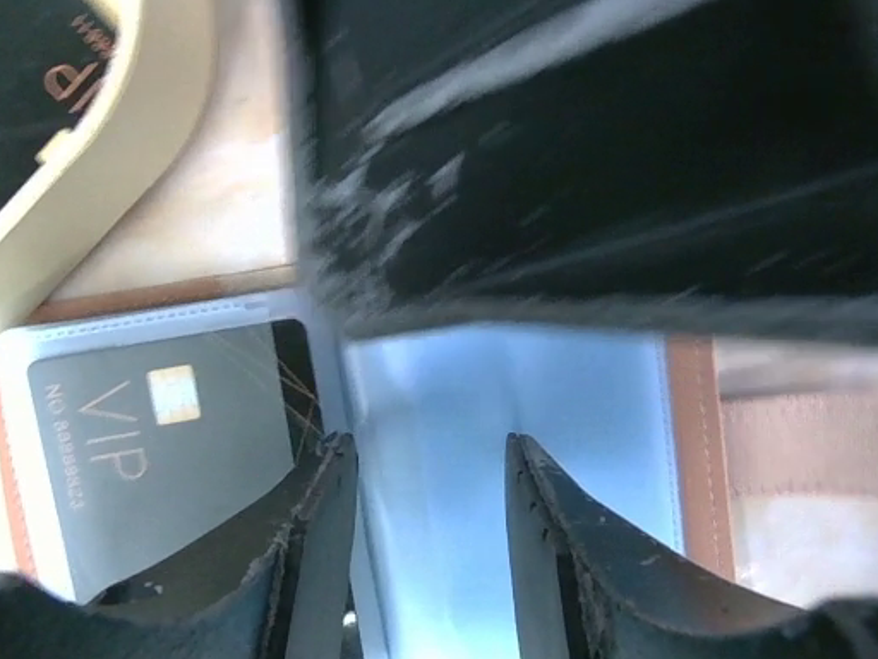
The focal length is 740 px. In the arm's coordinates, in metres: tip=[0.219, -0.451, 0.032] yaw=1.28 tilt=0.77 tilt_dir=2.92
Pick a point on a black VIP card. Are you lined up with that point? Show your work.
Black VIP card: at (180, 421)
Spot straight below the gripper: (422, 433)
Error right in the image ~ -0.047 m
Error up in the image ~ 0.004 m
Image right, in the arm's axes = (cos(yaw), sin(yaw)) = (cos(1.28), sin(1.28)) = (0.287, 0.958)
Image up, in the arm's axes = (-sin(yaw), cos(yaw)) = (-0.958, 0.287)
Move = error right * image right + error up * image up = -0.047 * (0.287, 0.958) + 0.004 * (-0.958, 0.287) = (-0.017, -0.044) m
Goal = tip + move = (0.219, -0.451) + (-0.017, -0.044) = (0.202, -0.495) m
Length of the move = sqrt((-0.017)**2 + (-0.044)**2) = 0.047 m
Lined up (within 0.02 m)? 0.047 >= 0.02, so no
